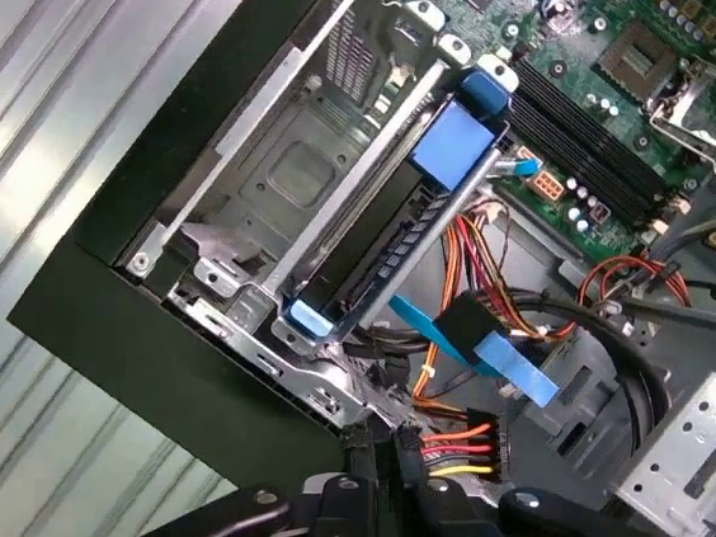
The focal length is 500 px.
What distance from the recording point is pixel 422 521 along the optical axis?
10.7 cm

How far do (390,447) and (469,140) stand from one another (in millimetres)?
111

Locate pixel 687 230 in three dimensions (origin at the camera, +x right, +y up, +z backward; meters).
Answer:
(0.223, 0.026, -0.345)

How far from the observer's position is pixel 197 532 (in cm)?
9.4

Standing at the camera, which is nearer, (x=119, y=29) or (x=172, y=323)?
(x=172, y=323)

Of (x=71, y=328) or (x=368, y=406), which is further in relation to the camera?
(x=368, y=406)

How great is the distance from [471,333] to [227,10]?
292mm

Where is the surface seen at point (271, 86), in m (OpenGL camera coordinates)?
(-0.030, 0.062, -0.168)

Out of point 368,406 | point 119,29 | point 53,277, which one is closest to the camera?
point 53,277

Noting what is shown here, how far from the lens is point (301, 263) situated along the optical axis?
19.2 cm

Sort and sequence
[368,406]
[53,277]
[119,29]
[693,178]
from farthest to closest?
1. [693,178]
2. [119,29]
3. [368,406]
4. [53,277]

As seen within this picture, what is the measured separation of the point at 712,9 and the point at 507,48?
14.1 cm

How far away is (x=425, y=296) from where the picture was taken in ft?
1.135

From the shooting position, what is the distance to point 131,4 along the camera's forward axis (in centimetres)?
31.9

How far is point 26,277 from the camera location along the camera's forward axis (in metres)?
0.325

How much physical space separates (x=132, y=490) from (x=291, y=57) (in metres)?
0.312

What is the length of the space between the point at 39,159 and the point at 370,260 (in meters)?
0.260

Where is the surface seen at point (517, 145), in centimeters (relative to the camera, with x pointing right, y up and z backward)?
(10.5, 8.1, -33.2)

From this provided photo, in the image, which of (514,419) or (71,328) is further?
(514,419)

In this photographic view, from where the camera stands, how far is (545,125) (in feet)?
1.074

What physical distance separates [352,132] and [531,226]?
5.40 inches

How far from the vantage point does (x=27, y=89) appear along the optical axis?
317 mm

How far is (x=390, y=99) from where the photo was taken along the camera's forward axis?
0.270 meters
